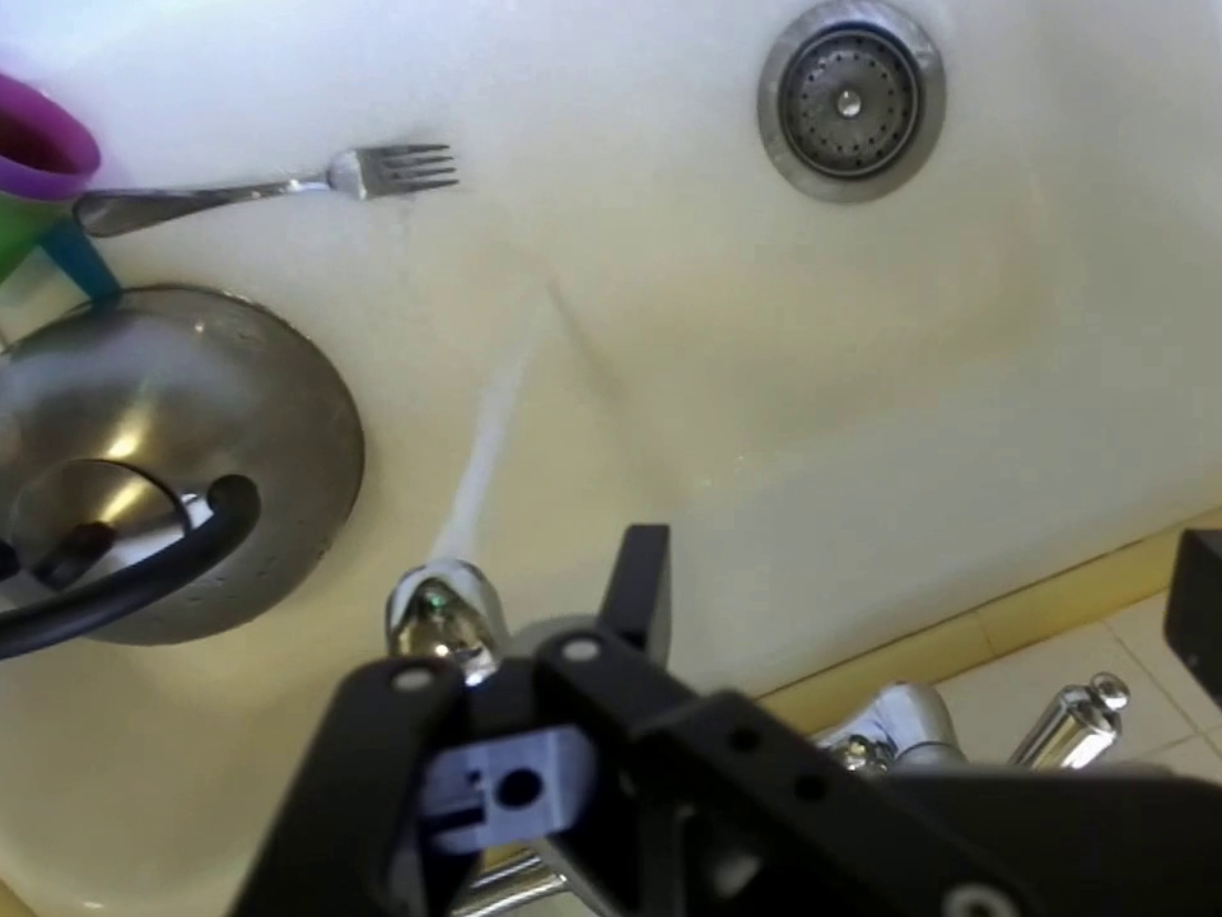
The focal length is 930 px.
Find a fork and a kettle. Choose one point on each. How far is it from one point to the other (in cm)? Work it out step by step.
Fork: pixel (374, 170), depth: about 51.9 cm
Kettle: pixel (154, 450), depth: about 46.1 cm
Offset across the image: about 17.9 cm
Depth offset = 51.9 - 46.1 = 5.8 cm
Total distance = sqrt(offset across the image^2 + depth offset^2) = sqrt(17.9^2 + 5.8^2) = 18.8 cm
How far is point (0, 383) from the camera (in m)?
0.46
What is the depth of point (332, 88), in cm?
50.5
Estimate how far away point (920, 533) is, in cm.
52.3
